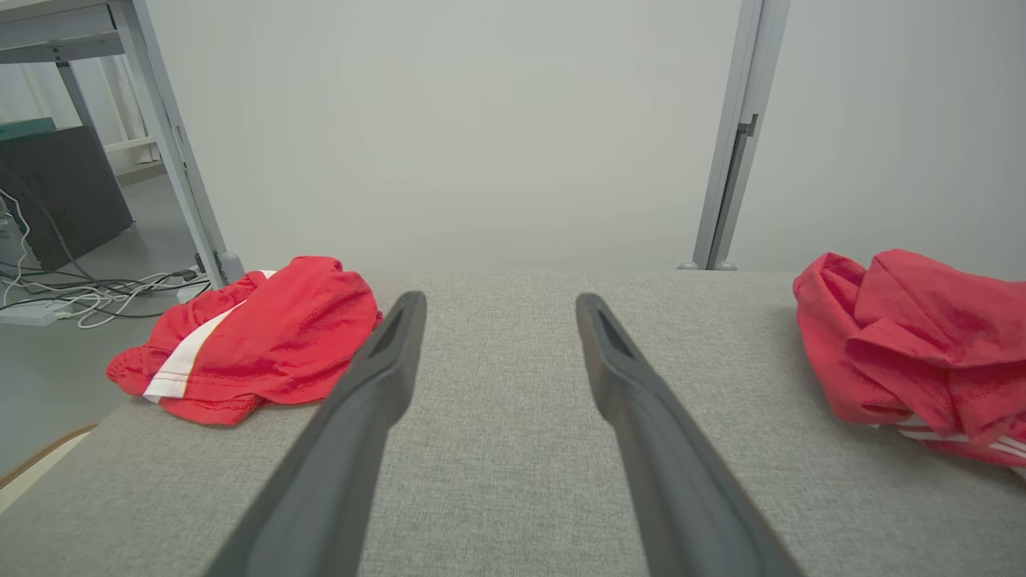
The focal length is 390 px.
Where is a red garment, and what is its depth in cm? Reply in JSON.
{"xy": [248, 336], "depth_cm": 29.2}
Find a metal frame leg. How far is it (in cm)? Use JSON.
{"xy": [167, 137], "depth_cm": 77.6}
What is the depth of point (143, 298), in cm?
112.5
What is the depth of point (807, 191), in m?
0.658
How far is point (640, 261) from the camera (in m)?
0.738
